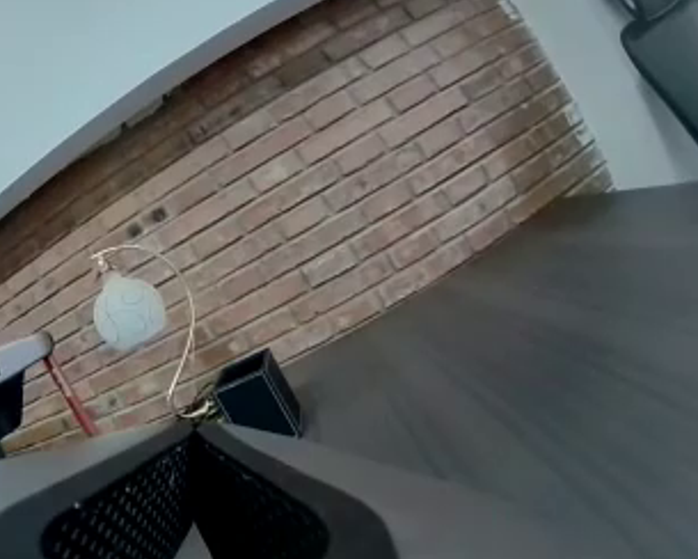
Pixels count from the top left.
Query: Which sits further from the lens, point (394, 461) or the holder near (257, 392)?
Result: The holder near (257, 392).
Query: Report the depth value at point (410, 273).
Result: About 32.2 in.
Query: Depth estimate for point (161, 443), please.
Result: About 3.4 in.
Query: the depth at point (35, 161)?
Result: About 19.4 in.
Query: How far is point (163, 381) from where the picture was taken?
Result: About 28.9 in.
